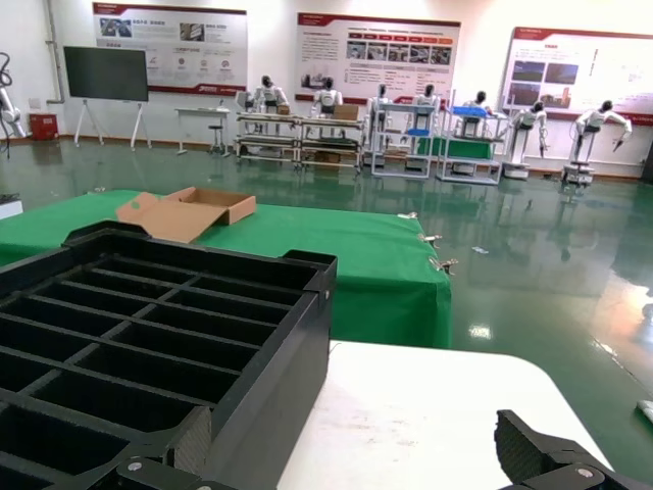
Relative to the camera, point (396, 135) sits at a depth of 519.3 cm.
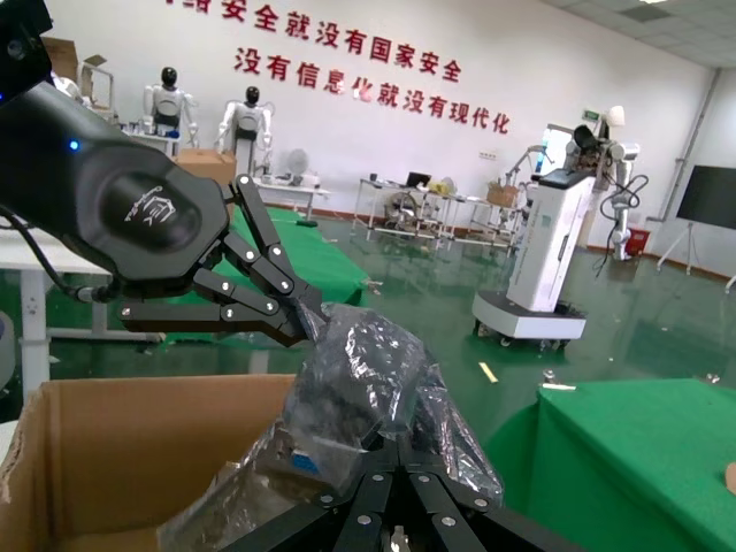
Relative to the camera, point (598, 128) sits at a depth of 285.1 cm.
